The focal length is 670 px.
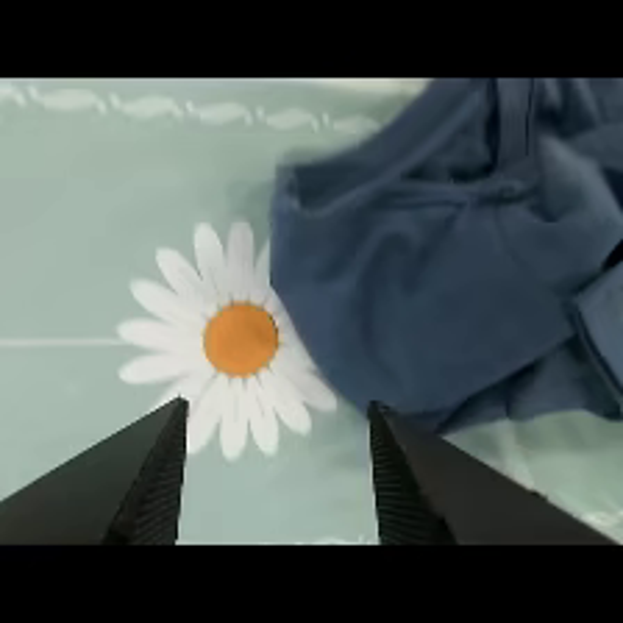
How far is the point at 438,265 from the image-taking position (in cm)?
34.9

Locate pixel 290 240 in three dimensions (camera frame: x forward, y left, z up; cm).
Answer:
(32.9, 0.0, 4.0)

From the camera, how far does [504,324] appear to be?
0.35 meters

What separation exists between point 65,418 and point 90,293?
5.9 cm

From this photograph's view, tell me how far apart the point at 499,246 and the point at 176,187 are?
0.545 feet

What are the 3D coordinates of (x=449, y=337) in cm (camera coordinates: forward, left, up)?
(35.0, -8.3, -0.8)

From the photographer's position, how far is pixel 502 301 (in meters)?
0.35

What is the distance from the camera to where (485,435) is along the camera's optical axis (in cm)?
37.7

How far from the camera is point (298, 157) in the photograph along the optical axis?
337 millimetres

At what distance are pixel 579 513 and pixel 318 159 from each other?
0.26m

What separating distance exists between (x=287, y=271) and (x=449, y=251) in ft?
0.28

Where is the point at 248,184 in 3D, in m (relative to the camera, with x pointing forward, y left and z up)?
(0.329, 0.020, 0.068)

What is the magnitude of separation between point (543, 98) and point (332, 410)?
8.18 inches

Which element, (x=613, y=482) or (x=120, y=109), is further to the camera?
(x=613, y=482)

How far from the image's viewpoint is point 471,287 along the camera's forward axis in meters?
0.35

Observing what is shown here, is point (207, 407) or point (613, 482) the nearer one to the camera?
point (207, 407)

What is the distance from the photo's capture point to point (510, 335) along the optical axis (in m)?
0.35

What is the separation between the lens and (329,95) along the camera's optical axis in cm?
34.1

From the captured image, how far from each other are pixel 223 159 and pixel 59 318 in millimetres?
108

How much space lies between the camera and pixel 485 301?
348 mm
